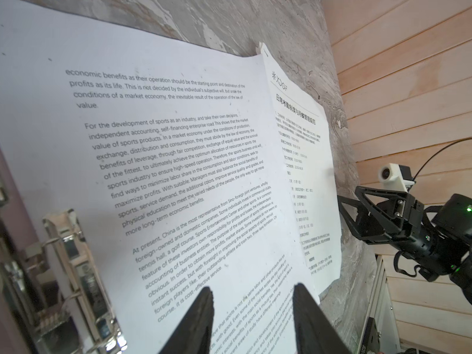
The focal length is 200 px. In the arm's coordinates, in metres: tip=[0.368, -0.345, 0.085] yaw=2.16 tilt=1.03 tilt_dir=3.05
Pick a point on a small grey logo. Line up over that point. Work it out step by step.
Small grey logo: pixel (278, 81)
Spot straight below the gripper: (182, 280)
Offset right in the image ≈ 0.121 m
Offset up in the image ≈ 0.225 m
Image right, in the arm's axes = (cos(yaw), sin(yaw)) = (cos(2.16), sin(2.16)) = (-0.556, 0.831)
Image up, in the arm's axes = (-sin(yaw), cos(yaw)) = (-0.831, -0.556)
Move = offset right × image right + offset up × image up = 0.121 × (-0.556, 0.831) + 0.225 × (-0.831, -0.556) = (-0.254, -0.025) m
Goal = tip + move = (0.368, -0.345) + (-0.254, -0.025) = (0.114, -0.370) m
Distance to move = √((-0.254)² + (-0.025)²) = 0.255 m
Lined up already (within 0.02 m)? 0.255 ≥ 0.02, so no
